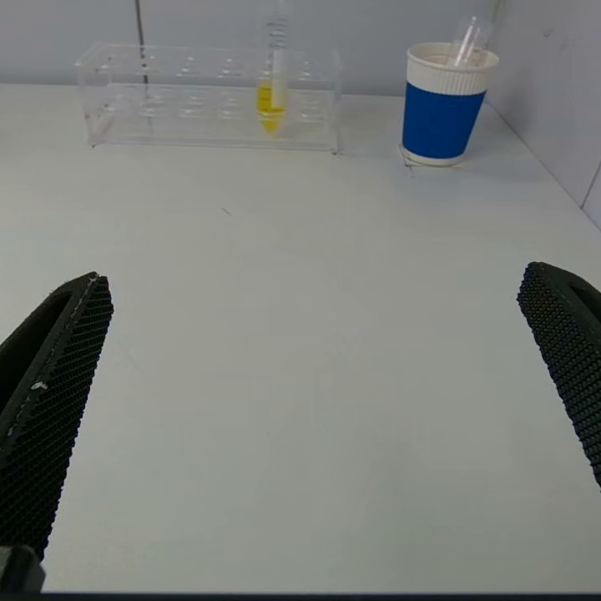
Could you tell me the width of the cup at pixel (446, 84)? Give it in meters. Roughly is fine. Reply in plain English.
Answer:
The width of the cup at pixel (446, 84) is 0.06 m.
The cup at pixel (446, 84) — how long is it? Give it in meters. Roughly is fine. Reply in plain English.
Answer:
Along its longest axis, the cup at pixel (446, 84) measures 0.11 m.
For this image, determine the depth of the cup at pixel (446, 84). Give it in meters. Roughly is fine. Reply in plain English.
Answer:
The camera depth at the cup at pixel (446, 84) is 0.45 m.
